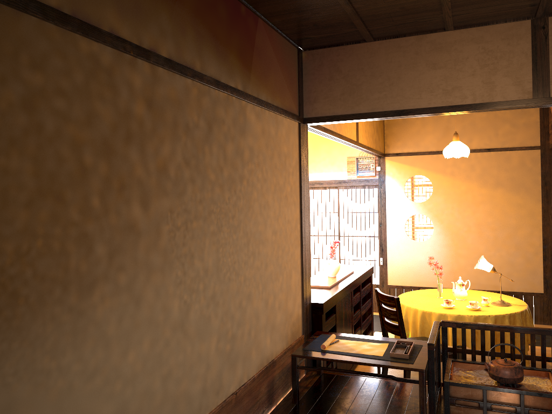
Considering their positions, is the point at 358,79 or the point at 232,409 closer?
the point at 232,409

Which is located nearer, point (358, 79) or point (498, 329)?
point (498, 329)

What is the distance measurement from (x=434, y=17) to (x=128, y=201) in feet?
8.03

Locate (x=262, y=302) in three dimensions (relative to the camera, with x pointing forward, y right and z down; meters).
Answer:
(3.10, -0.09, 0.71)

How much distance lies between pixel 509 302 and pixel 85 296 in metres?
4.66

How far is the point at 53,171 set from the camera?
157 centimetres

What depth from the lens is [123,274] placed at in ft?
6.14

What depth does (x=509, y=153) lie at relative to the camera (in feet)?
22.3

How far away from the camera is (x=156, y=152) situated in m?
2.08

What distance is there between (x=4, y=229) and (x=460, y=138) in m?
6.72

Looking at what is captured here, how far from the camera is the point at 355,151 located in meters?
7.66

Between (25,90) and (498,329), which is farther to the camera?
(498,329)

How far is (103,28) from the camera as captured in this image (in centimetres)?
179

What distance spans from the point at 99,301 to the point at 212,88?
1.27 meters

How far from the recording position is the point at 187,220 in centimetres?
230

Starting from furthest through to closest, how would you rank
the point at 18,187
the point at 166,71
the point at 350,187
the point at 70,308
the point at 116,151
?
the point at 350,187, the point at 166,71, the point at 116,151, the point at 70,308, the point at 18,187

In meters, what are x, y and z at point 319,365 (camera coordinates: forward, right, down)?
(3.77, 0.35, 1.36)

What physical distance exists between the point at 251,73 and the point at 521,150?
17.1 ft

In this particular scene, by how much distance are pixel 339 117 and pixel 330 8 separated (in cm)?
93

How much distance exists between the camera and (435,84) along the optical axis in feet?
11.5

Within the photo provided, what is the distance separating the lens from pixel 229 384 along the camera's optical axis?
266 cm

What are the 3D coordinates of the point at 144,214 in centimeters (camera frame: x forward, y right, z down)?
(200, -55, 9)

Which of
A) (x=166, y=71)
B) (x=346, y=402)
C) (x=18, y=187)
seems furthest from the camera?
(x=346, y=402)
